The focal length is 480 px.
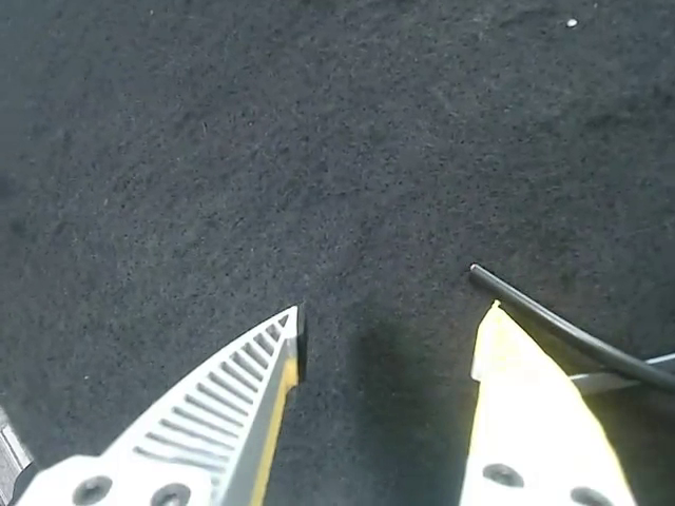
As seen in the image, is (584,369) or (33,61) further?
(33,61)

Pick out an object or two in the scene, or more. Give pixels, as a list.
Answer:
- black cord (550, 323)

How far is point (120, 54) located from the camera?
16.8cm

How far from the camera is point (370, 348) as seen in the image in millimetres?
136

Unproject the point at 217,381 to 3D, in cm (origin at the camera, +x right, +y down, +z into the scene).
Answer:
(-2.2, 2.7, 9.7)

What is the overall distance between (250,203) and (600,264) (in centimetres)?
9.9

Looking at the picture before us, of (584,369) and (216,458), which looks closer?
(216,458)

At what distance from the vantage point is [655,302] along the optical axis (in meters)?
0.119

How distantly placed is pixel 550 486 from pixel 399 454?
0.065 metres

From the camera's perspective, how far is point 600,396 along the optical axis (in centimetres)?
12.0

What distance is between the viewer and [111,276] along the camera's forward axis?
160 millimetres

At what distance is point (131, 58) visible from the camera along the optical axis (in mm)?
166

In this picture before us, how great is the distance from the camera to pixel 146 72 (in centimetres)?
16.4

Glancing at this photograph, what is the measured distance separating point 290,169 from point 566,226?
0.079 meters

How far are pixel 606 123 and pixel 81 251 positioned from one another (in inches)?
6.47

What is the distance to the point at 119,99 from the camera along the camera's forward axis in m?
0.166

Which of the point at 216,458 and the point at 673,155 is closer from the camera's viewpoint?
the point at 216,458

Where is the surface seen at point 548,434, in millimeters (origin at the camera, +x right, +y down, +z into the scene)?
(38, 32, 82)
